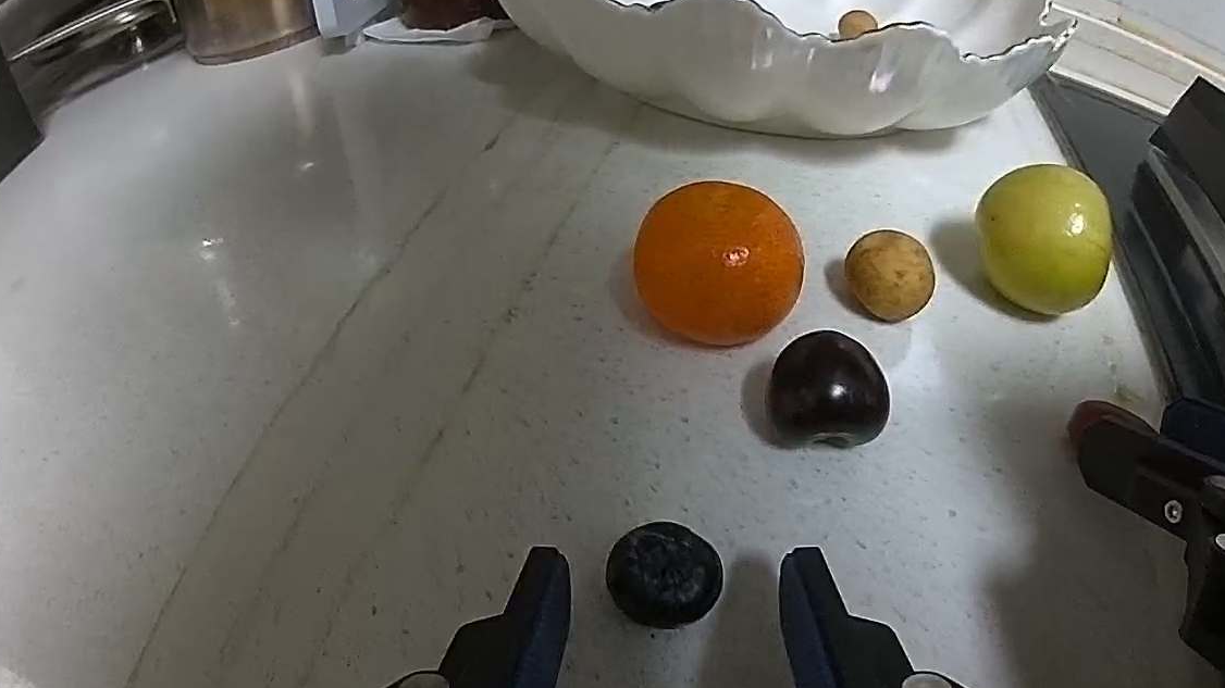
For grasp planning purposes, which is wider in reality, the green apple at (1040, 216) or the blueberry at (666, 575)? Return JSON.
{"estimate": "green apple"}
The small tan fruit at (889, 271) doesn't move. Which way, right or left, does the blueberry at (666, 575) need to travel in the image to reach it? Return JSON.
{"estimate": "right"}
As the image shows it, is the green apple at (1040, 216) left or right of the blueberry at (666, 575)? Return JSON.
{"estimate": "right"}
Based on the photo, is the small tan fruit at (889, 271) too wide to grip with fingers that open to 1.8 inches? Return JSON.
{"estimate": false}
